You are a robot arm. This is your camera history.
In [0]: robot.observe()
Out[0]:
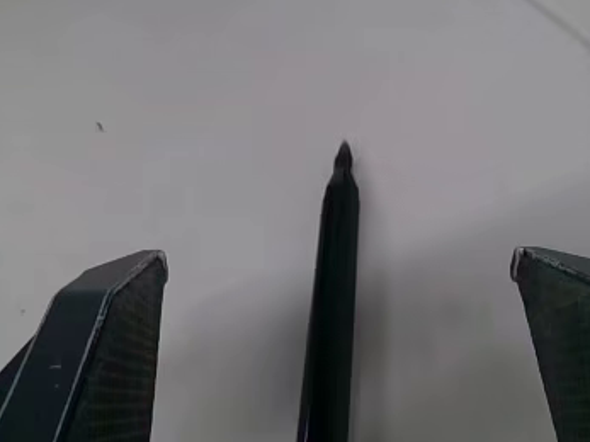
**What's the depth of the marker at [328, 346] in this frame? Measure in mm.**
134 mm

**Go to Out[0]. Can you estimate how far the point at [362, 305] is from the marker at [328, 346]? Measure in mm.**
17 mm

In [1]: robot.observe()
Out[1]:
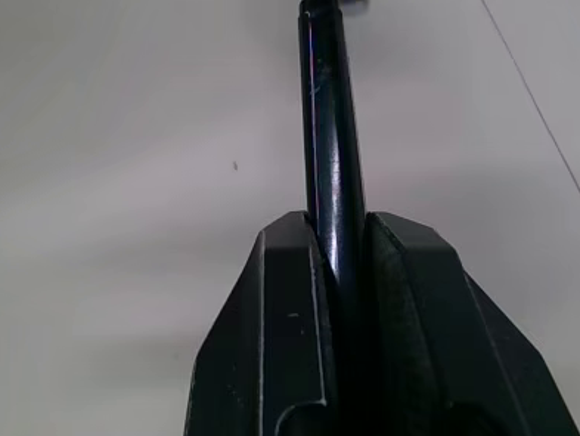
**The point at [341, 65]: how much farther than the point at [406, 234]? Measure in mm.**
25 mm

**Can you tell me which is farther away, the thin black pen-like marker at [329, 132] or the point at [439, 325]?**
the thin black pen-like marker at [329, 132]

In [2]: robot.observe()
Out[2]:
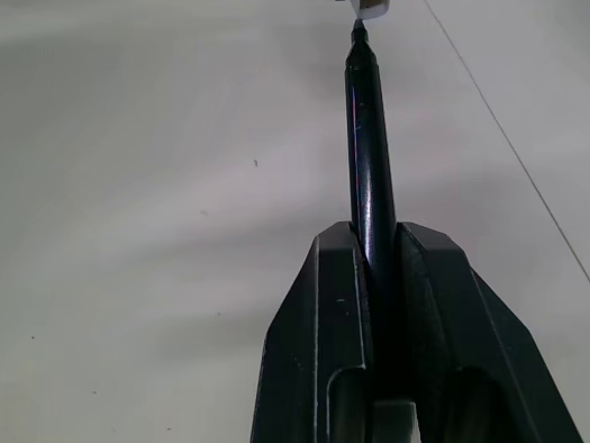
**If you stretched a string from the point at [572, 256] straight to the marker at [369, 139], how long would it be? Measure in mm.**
182 mm

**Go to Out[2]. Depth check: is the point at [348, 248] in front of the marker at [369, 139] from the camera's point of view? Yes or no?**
yes

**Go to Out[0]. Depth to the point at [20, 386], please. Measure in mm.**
63 mm

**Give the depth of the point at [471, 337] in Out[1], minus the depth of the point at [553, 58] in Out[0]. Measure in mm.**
-151 mm

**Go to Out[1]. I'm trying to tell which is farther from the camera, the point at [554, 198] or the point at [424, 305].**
the point at [554, 198]

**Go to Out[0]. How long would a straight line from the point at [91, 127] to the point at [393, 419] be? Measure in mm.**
110 mm

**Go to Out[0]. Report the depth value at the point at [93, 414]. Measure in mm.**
65 mm

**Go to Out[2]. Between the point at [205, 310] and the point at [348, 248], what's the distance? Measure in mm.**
120 mm

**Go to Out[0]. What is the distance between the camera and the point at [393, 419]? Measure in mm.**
130 mm

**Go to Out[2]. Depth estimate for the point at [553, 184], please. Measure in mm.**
248 mm

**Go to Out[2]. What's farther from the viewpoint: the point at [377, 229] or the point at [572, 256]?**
the point at [572, 256]

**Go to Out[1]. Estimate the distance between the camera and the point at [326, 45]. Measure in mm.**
108 mm

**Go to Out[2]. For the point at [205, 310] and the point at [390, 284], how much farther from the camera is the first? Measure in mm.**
100 mm

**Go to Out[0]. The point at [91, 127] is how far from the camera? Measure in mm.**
180 mm

